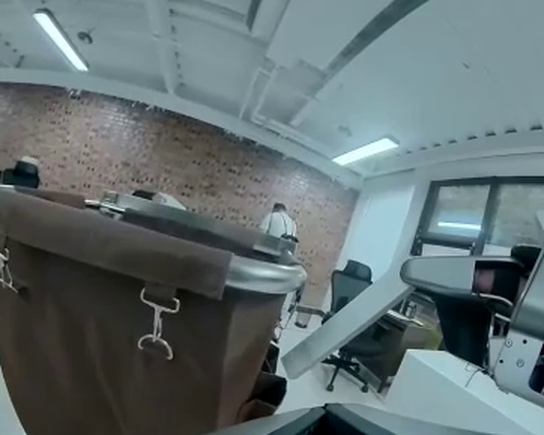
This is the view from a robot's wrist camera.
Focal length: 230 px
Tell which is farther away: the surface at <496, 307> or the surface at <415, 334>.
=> surface at <415, 334>
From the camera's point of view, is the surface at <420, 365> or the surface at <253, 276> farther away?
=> surface at <420, 365>
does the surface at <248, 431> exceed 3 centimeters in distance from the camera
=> yes
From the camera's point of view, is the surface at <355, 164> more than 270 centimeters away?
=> yes
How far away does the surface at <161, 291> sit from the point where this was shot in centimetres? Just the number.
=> 14.7
